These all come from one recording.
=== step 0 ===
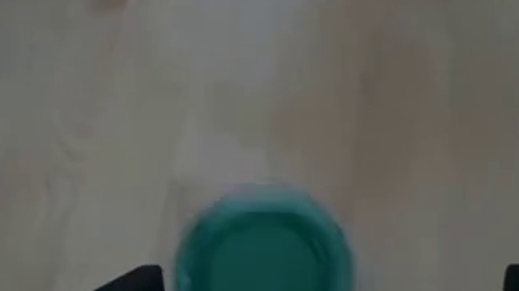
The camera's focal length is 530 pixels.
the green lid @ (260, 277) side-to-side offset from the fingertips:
Left 0.017 metres
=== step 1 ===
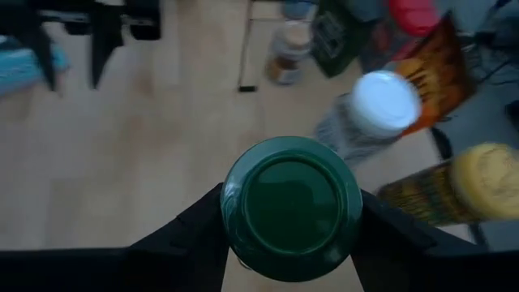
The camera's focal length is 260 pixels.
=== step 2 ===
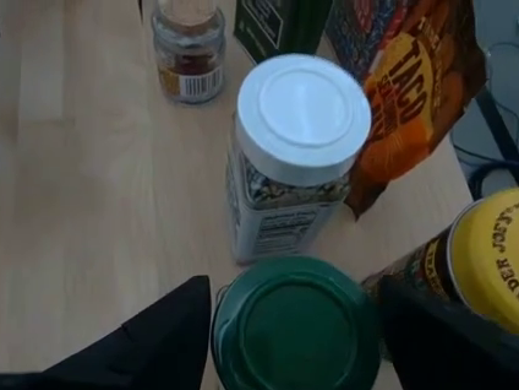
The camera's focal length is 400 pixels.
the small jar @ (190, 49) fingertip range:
0.158 metres
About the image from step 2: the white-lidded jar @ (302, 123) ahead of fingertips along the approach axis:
0.037 metres
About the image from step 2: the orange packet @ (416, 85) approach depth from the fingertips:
0.086 metres
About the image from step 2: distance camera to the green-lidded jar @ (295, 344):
0.081 metres
